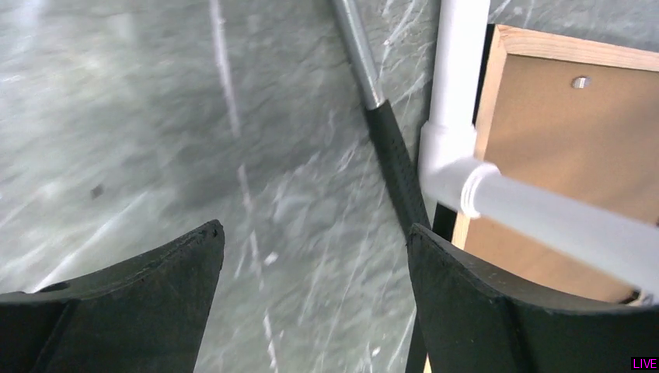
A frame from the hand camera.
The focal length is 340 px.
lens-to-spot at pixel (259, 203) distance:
186 millimetres
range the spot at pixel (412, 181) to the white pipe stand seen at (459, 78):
67 millimetres
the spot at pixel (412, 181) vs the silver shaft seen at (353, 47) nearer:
the silver shaft seen at (353, 47)
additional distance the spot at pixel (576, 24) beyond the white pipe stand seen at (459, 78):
65 millimetres
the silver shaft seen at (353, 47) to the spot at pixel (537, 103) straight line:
160 millimetres
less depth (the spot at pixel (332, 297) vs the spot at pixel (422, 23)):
the spot at pixel (422, 23)
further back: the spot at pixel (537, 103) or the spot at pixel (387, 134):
the spot at pixel (537, 103)
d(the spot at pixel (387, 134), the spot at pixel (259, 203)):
83 millimetres
